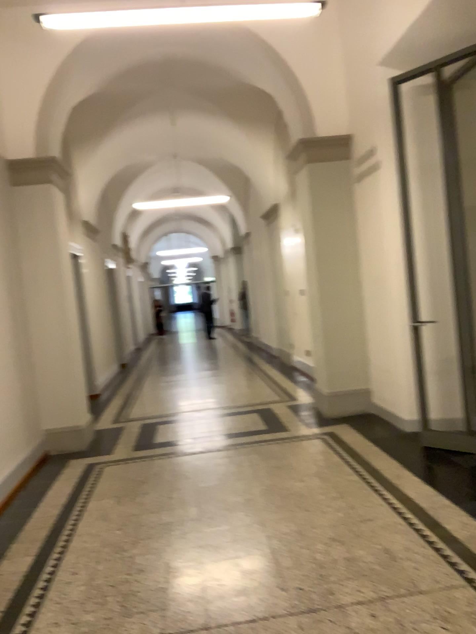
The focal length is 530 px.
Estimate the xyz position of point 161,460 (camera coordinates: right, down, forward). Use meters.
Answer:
(-0.71, 1.33, 4.89)

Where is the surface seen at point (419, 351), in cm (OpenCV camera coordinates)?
(156, 32, 464)

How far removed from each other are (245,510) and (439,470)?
1.48 metres

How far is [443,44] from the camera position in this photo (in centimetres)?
403

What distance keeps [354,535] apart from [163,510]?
1.36 m

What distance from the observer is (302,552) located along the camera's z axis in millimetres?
2926

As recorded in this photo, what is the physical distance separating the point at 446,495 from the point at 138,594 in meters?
2.04

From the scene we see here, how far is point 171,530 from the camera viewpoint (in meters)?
3.39

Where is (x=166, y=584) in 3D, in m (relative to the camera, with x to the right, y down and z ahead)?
(-0.37, 1.38, 2.74)

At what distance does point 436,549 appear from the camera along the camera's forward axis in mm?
2828

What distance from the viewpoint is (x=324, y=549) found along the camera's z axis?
293cm

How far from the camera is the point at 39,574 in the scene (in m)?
2.98

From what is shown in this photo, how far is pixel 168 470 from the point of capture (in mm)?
4602

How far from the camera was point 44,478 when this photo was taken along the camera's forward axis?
15.2ft

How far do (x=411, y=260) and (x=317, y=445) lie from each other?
1.86 meters

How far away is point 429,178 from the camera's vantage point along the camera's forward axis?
15.4ft
